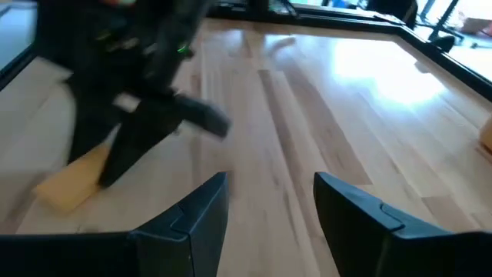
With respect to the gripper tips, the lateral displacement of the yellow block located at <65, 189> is 15.6 cm to the left.
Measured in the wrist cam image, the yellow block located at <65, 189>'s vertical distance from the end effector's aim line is 4.9 cm down.
